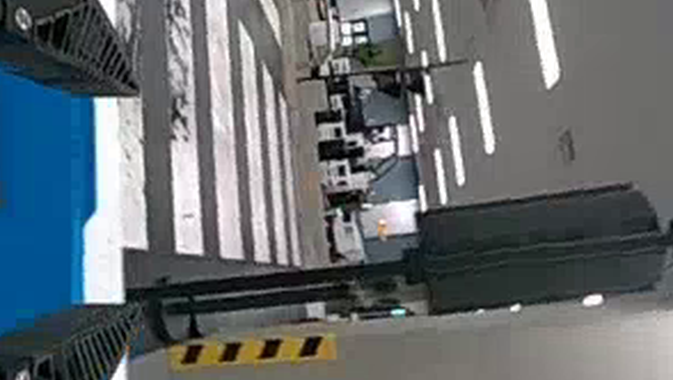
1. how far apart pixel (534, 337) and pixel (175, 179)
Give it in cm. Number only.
190
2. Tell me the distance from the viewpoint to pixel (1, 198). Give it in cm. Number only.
34
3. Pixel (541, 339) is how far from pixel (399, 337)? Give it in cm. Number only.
59
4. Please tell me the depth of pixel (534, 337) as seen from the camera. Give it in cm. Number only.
215
